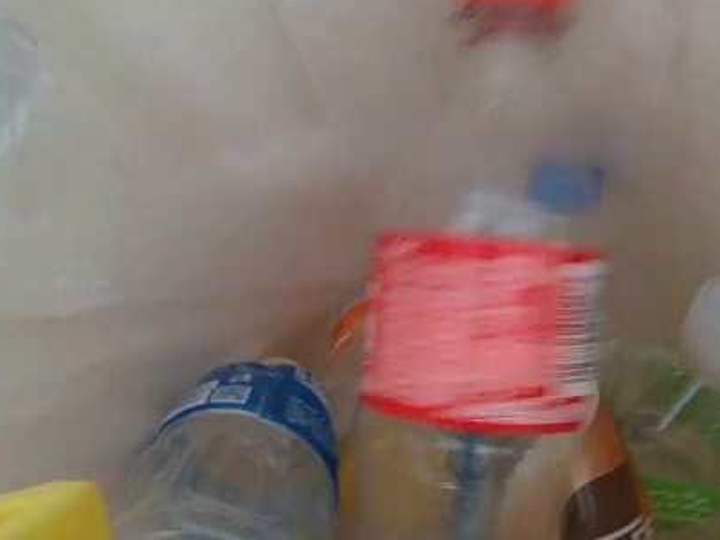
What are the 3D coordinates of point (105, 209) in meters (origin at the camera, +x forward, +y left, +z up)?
(0.209, 0.072, 0.017)

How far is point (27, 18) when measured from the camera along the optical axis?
17.3 centimetres

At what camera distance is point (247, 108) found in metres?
0.219

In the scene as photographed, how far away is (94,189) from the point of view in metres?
0.204

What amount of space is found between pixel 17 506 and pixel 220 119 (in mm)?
149

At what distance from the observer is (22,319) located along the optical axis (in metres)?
0.200

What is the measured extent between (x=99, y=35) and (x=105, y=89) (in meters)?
0.014

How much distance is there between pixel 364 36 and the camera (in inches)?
8.29

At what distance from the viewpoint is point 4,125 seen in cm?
18.0

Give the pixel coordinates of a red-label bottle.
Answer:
[481,342]

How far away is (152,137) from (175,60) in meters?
0.024

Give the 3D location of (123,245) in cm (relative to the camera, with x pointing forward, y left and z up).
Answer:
(21.8, 7.0, 0.7)

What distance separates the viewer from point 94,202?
8.09 inches

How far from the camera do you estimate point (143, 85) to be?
198 millimetres
